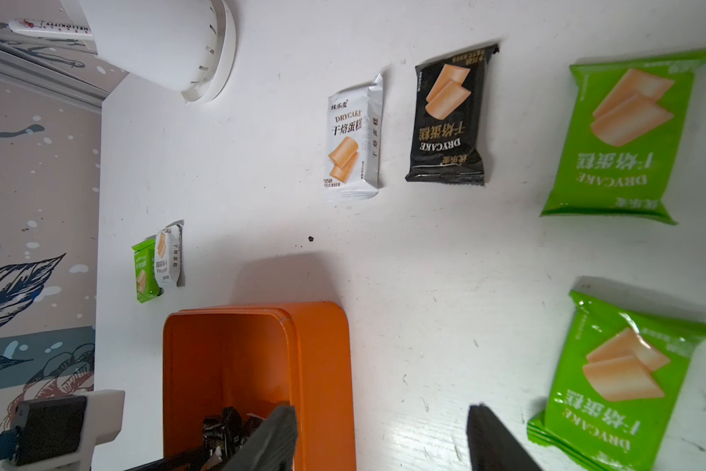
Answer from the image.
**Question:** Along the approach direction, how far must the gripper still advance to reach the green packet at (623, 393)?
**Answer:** Roughly 1.2 in

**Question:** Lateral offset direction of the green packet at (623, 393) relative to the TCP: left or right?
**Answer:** Right

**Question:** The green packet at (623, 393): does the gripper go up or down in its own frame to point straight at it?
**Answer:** Down

